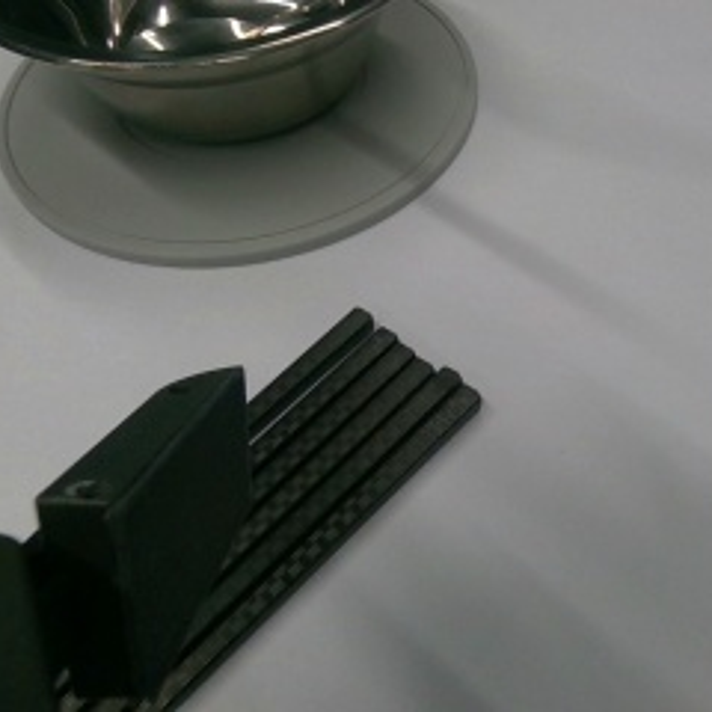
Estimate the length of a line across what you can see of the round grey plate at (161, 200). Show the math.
Real span ≈ 14.7 cm
Opposite edges: (12, 184), (475, 106)
Span in pixels = sqrt((475 - 12)^2 + (184 - 106)^2) = 470 px
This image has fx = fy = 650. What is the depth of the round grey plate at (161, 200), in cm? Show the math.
Distance = focal length * real span / span in pixels = 650 * 14.7 / 470 = 20.3 cm
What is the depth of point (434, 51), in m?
0.230
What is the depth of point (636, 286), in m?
0.179
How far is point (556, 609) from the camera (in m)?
0.133
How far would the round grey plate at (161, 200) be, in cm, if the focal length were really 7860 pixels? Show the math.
Distance = focal length * real span / span in pixels = 7860 * 14.7 / 470 = 245.8 cm
